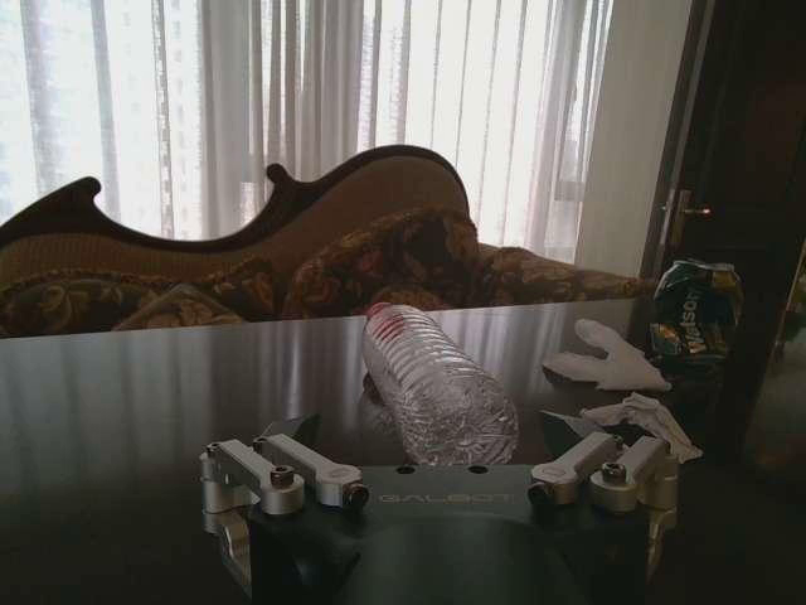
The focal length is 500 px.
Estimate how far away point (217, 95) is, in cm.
204.0
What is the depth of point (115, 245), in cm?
146.6
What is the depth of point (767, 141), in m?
2.096
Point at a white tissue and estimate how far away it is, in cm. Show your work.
Pixel: (622, 371)
Endpoints: (600, 388), (624, 340)
Size in the image = sqrt((624 - 600)^2 + (388 - 340)^2) = 54 px
True size ≈ 4.7 cm
Distance from the camera = focal length * true size / size in the image = 500 * 4.7 / 54 = 43.5 cm
